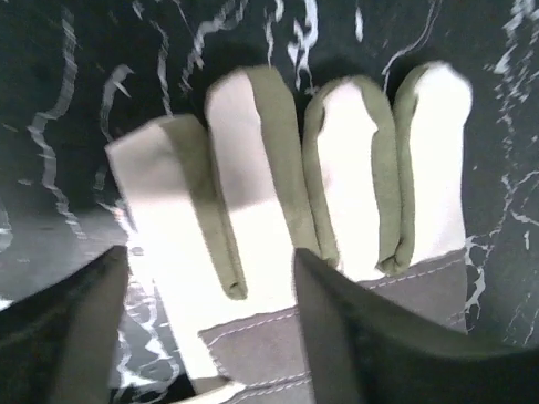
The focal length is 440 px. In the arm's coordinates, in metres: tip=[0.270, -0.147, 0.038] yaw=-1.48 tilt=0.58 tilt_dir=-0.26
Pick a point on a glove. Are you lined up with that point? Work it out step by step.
Glove: pixel (224, 198)
Going straight down, the gripper lands at: (197, 231)
Error right in the image: about 0.009 m
Error up in the image: about 0.014 m
Image right, in the arm's axes = (cos(yaw), sin(yaw)) = (cos(-1.48), sin(-1.48)) = (0.091, -0.996)
Image up, in the arm's axes = (-sin(yaw), cos(yaw)) = (0.996, 0.091)
Move = error right * image right + error up * image up = 0.009 * (0.091, -0.996) + 0.014 * (0.996, 0.091) = (0.015, -0.008) m
New position = tip + move = (0.270, -0.147) + (0.015, -0.008) = (0.285, -0.155) m
Length of the move = sqrt(0.015^2 + (-0.008)^2) = 0.017 m
Lined up (within 0.02 m)? 0.017 < 0.02, so yes
